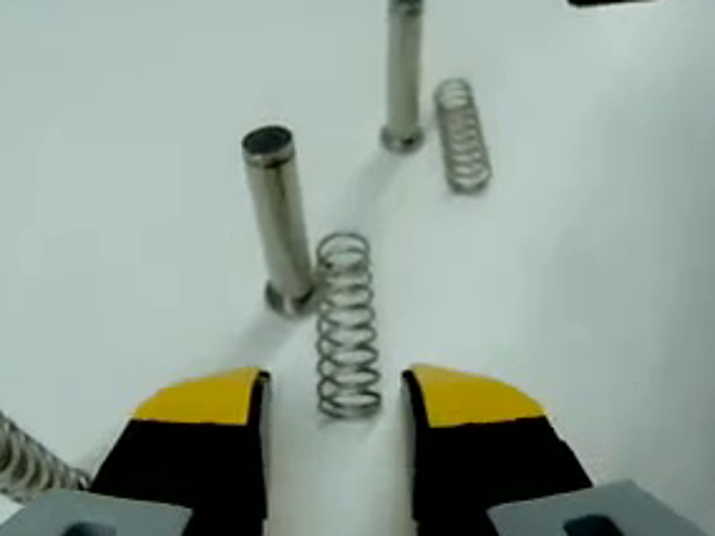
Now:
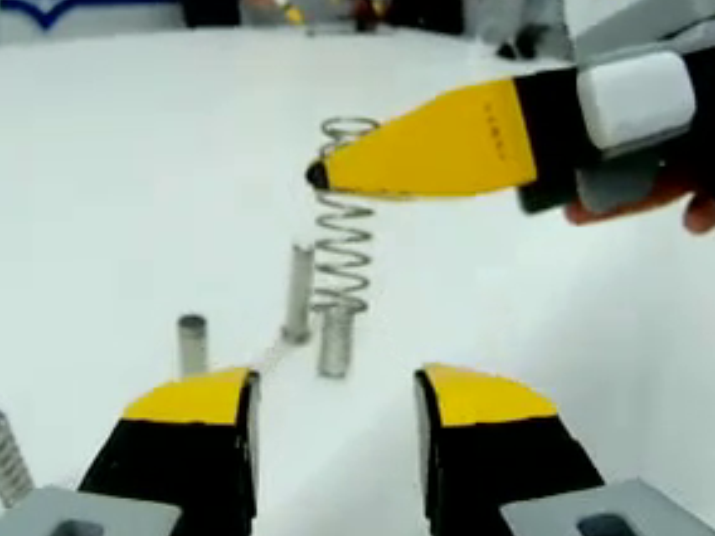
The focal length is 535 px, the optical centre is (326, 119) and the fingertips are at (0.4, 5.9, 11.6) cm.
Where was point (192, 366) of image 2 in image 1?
[266, 209]
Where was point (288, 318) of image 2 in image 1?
[390, 116]
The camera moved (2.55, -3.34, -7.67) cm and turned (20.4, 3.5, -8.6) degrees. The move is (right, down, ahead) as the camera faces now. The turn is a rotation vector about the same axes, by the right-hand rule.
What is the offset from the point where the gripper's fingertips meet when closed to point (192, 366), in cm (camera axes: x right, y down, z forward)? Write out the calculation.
In image 1: (266, 209)
Lens distortion: too large to triangulate
Estimated depth ≈ 18.3 cm
Right of the camera ≈ -5.1 cm
Down from the camera ≈ 9.4 cm
From the fingertips = (right, down, depth) − fingertips = (-5.1, 9.4, 18.3) − (0.4, 5.9, 11.6) = (-5.5, 3.5, 6.7) cm
If I closed now, would that point be between the fingertips? no
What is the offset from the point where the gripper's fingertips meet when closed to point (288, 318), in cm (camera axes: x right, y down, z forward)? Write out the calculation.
In image 1: (390, 116)
Lens distortion: small
Without the rotation = (390, 116) rotated by (-20.4, -3.5, 8.6) degrees = (345, 321)
Shift in x = 345 − 288 = 57 px
Pixels from centre = 345 − 326 = 19 px
Depth = (focal length × move right − pixels from centre × move ahead) ÷ shift = (535 × 2.55 − 19 × (-7.67)) ÷ 57 = (1364.25 − (-145.73)) ÷ 57 = 1509.98 ÷ 57 = 26.5 cm
Right of the camera ≈ -2.0 cm
Down from the camera ≈ 10.4 cm
From the fingertips = (right, down, depth) − fingertips = (-2.0, 10.4, 26.5) − (0.4, 5.9, 11.6) = (-2.4, 4.5, 14.9) cm
If I closed now, would that point be between the fingertips? no
